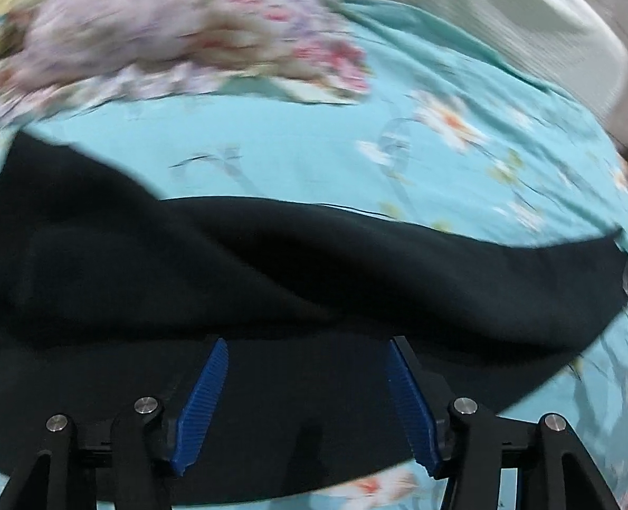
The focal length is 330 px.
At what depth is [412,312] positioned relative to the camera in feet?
0.613

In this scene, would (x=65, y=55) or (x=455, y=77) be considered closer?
(x=65, y=55)

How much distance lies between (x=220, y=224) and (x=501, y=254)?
24.5cm

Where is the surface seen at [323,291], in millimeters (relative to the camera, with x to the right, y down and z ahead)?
(5, 20, 180)

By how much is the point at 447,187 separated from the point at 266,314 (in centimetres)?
22.7

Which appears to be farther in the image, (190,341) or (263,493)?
(190,341)

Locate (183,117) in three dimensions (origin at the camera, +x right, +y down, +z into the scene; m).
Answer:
(-0.116, -0.123, 0.257)

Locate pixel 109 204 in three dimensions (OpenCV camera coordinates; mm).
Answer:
(-92, -23, 125)

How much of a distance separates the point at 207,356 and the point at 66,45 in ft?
1.161

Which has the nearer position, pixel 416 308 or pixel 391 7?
pixel 416 308

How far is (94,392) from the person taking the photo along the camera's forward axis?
0.133 meters

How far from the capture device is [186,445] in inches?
2.60

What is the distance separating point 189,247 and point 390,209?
173 mm

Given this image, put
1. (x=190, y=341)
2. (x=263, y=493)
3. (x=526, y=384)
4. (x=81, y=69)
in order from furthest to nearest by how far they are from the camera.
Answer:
1. (x=81, y=69)
2. (x=526, y=384)
3. (x=190, y=341)
4. (x=263, y=493)

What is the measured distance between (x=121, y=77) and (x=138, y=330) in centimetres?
25.8

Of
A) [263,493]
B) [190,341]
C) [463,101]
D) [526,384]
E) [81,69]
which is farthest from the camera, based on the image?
[463,101]

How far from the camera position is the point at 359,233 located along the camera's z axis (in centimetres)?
15.9

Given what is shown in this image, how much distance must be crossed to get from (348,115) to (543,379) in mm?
314

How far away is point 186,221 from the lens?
13.9cm

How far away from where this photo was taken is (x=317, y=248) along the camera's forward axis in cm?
15.6

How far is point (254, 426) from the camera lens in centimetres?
15.2

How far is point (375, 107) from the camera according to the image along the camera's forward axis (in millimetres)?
339

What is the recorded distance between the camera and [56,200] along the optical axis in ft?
0.383
